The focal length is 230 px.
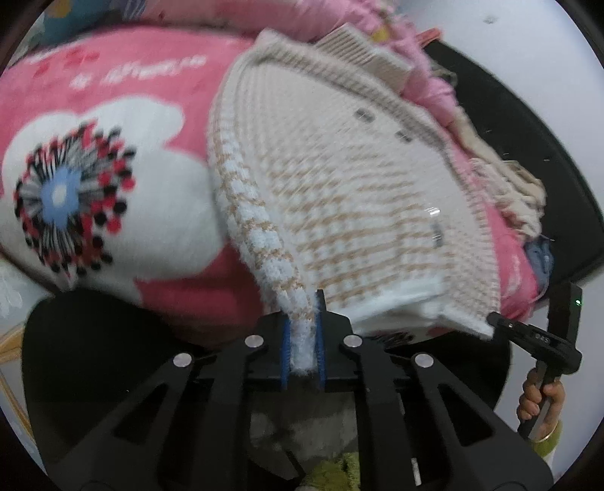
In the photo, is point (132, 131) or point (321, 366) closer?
point (321, 366)

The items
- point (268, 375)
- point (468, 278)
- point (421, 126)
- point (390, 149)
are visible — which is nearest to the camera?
point (268, 375)

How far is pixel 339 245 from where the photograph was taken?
145 millimetres

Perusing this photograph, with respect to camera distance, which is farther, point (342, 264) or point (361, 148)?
point (361, 148)

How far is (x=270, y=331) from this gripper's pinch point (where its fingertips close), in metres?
0.047

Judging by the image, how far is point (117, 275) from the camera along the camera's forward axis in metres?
0.122

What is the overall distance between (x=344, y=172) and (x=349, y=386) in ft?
0.515

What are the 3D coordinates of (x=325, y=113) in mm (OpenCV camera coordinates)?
(24, -140, 228)

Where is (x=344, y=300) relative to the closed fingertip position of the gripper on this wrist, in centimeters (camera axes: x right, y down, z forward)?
(2.5, 0.0, 0.2)

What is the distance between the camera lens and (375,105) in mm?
320

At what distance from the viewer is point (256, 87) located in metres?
0.203

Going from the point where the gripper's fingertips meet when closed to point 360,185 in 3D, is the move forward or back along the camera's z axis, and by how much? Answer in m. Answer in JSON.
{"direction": "forward", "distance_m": 0.051}

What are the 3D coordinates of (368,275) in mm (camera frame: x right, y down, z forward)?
(41, 22, 143)

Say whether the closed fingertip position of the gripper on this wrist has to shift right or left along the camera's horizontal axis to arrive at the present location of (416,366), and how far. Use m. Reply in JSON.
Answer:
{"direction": "right", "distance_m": 0.037}

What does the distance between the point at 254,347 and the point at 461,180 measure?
44.5 centimetres

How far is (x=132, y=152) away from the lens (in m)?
0.121

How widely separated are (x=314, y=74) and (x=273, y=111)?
0.170 metres

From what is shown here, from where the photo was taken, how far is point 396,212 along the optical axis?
0.185 m

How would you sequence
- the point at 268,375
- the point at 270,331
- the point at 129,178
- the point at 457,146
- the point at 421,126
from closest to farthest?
1. the point at 268,375
2. the point at 270,331
3. the point at 129,178
4. the point at 421,126
5. the point at 457,146

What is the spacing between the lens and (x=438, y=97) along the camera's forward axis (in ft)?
1.625

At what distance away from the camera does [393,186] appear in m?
0.203

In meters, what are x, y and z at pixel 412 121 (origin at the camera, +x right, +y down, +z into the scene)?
(0.199, -0.217, 0.349)

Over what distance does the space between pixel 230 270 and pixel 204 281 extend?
2.0cm

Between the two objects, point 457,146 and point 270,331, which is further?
point 457,146

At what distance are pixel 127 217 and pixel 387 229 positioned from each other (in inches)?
7.23

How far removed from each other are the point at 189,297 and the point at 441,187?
1.035 feet

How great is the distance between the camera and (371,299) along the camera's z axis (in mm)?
138
